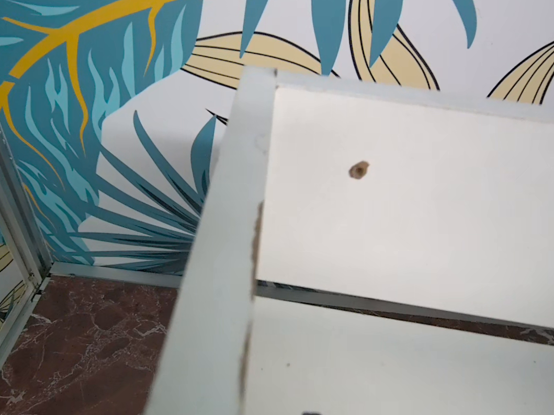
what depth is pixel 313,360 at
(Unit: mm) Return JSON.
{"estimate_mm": 165}
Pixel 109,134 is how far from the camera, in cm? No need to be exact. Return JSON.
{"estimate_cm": 38}
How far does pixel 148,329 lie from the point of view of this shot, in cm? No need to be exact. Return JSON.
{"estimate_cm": 42}
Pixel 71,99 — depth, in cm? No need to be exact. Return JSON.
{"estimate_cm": 36}
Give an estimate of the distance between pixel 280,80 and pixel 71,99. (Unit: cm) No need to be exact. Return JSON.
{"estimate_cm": 34}
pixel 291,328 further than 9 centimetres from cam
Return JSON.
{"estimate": true}
